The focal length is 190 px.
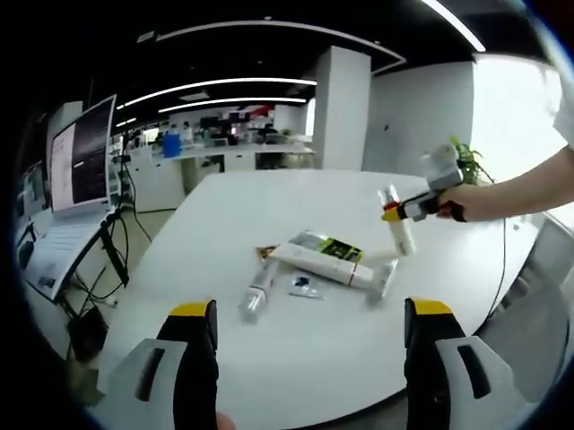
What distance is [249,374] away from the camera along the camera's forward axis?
0.535ft

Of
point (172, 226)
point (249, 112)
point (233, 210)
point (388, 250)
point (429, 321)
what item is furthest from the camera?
point (249, 112)

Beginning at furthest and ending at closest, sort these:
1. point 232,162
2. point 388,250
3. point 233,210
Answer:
1. point 232,162
2. point 233,210
3. point 388,250

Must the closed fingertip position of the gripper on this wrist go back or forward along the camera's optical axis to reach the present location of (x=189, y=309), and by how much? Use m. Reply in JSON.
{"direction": "back", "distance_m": 0.040}

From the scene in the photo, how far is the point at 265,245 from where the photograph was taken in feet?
1.35

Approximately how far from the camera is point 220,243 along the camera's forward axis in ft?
1.33

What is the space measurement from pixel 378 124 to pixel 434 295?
139.21 inches

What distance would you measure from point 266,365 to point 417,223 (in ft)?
1.96

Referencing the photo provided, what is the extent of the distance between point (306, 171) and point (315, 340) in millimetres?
1033

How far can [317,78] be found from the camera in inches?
98.72

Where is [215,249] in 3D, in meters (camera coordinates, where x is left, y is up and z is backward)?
(0.199, -0.063, -0.383)

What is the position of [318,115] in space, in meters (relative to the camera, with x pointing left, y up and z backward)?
(-0.206, 1.682, -2.680)

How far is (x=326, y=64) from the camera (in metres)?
2.17

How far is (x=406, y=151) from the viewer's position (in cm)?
258.0

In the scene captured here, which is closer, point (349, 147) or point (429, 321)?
point (429, 321)

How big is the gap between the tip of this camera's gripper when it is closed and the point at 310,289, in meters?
0.19

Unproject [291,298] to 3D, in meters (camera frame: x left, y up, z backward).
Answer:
(0.022, -0.124, -0.284)

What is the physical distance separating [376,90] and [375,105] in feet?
1.15

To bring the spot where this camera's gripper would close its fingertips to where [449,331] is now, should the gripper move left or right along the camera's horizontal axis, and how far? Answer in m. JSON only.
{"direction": "right", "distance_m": 0.071}

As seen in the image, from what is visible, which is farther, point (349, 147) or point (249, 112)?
point (249, 112)

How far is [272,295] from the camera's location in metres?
0.29

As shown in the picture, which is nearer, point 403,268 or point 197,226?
point 403,268

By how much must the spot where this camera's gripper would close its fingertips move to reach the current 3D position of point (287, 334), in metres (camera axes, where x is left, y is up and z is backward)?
(0.022, -0.104, -0.099)

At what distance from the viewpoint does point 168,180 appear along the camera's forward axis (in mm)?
2035

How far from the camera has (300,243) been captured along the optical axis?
424mm

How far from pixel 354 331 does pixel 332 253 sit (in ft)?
0.60

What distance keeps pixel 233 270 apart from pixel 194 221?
0.26 metres
